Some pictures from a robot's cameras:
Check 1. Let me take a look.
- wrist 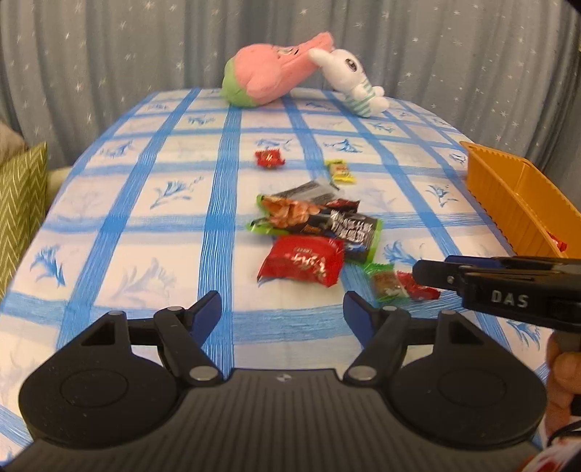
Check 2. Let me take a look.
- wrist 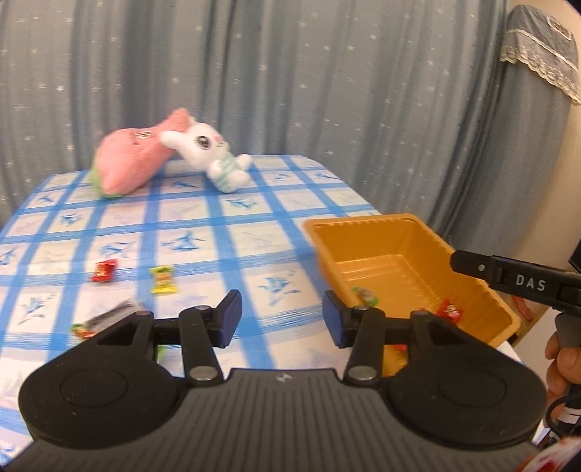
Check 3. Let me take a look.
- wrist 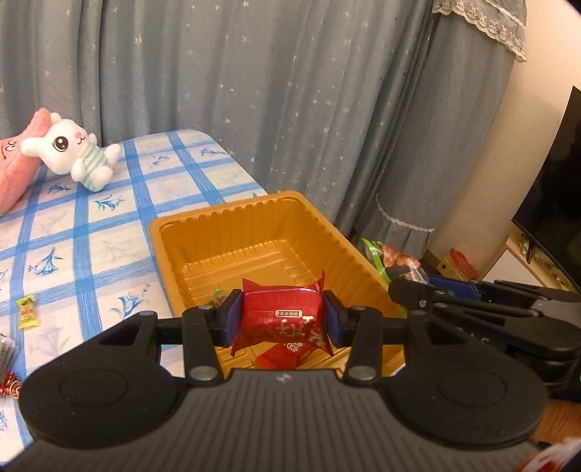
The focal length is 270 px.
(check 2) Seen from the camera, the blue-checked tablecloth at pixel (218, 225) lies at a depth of 44.7 centimetres.
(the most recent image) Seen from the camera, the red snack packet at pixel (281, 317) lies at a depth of 12.6 centimetres.
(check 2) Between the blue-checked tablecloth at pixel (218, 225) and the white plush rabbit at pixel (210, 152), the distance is 14.4 centimetres.
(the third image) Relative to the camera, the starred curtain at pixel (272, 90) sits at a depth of 80.1 centimetres.
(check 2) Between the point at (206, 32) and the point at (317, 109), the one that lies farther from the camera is the point at (317, 109).
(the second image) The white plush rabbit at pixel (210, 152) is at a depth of 48.3 centimetres.
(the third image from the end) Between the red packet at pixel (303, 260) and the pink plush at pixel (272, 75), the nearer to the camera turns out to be the red packet.
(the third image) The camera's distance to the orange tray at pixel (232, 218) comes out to 34.6 centimetres.
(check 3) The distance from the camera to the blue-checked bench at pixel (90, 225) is 34.8 centimetres.
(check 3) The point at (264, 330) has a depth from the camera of 12.6 centimetres.
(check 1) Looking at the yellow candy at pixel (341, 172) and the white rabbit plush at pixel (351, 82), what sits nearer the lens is the yellow candy.
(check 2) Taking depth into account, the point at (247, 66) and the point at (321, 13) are 30.1 centimetres apart.
